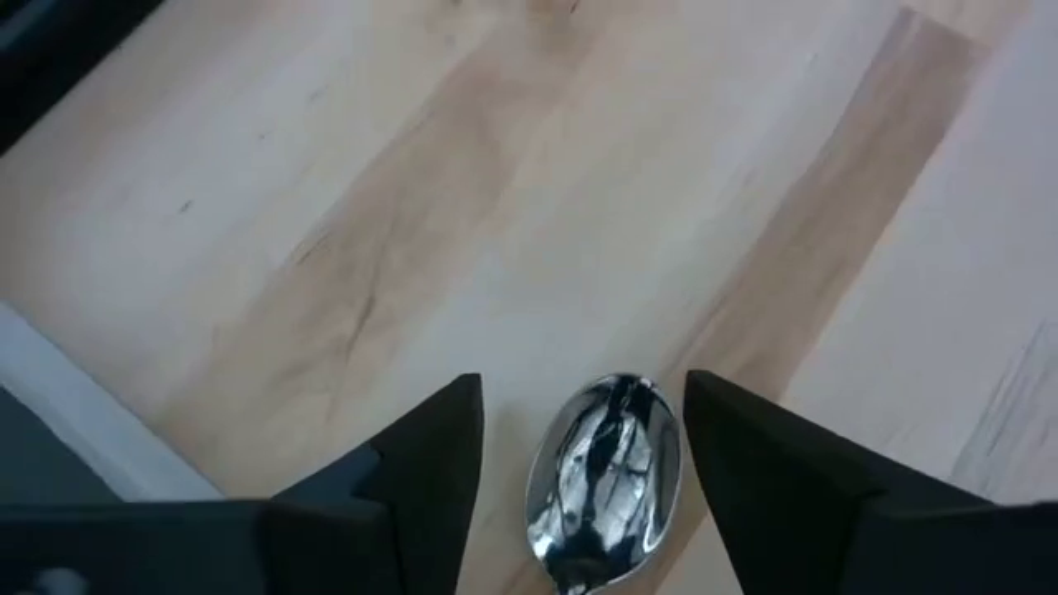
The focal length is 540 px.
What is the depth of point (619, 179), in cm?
15.8
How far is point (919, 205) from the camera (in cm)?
15.2
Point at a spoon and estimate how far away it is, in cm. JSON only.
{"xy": [604, 480], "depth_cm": 12.0}
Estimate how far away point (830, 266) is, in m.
0.149
